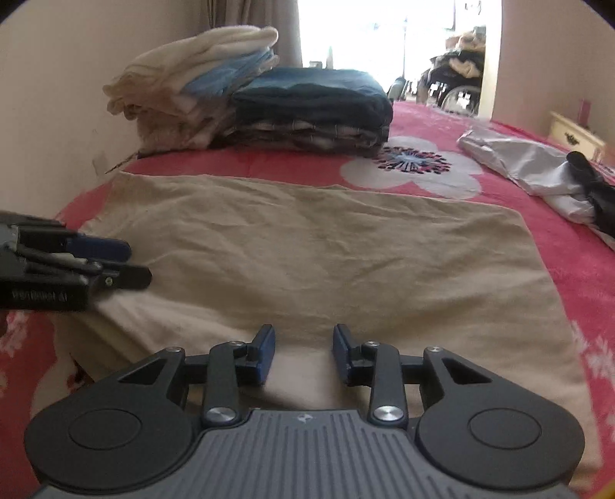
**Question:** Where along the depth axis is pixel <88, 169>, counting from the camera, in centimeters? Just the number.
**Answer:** 97.4

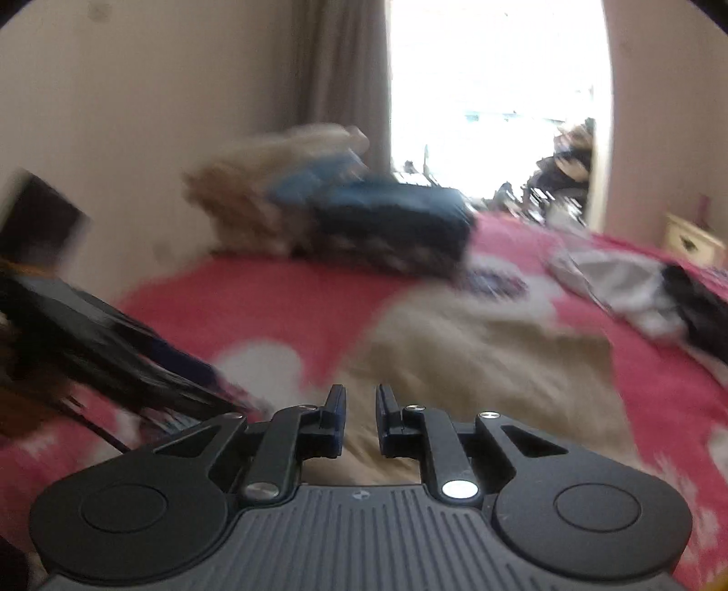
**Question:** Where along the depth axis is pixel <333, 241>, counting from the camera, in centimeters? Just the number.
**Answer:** 52.5

